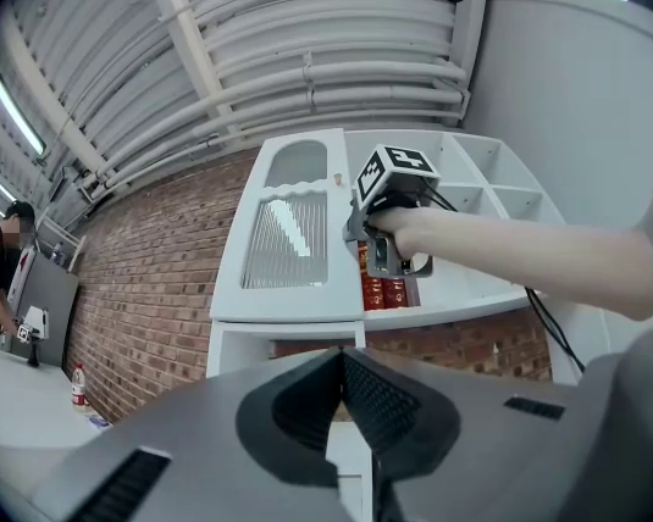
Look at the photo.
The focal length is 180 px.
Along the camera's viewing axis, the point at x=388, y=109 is 38 inches out.
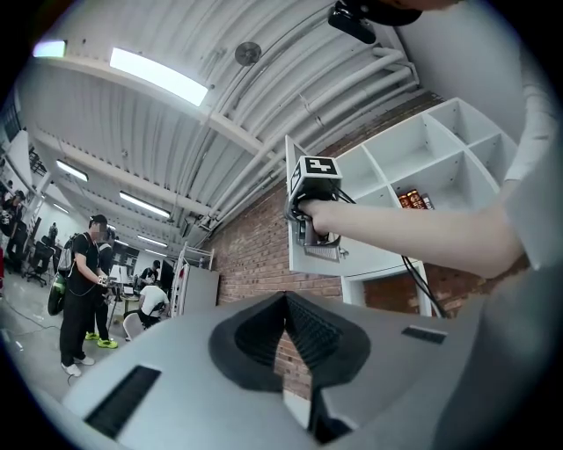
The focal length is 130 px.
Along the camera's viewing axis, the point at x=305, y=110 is 36 inches out.
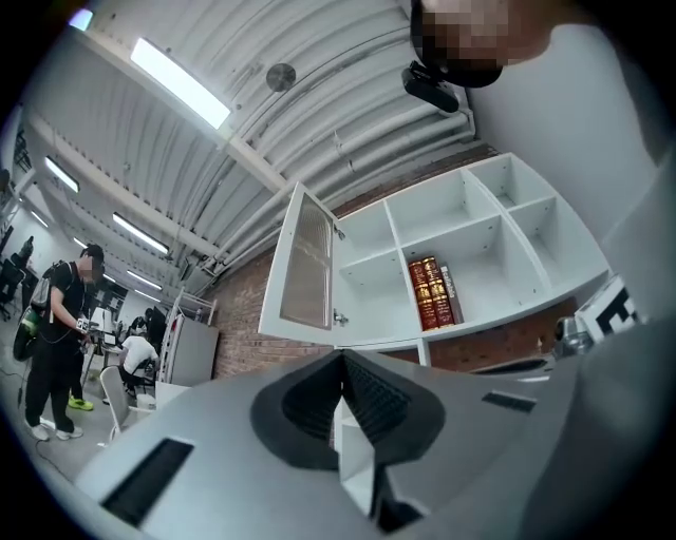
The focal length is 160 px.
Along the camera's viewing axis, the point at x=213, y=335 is 67 inches out.
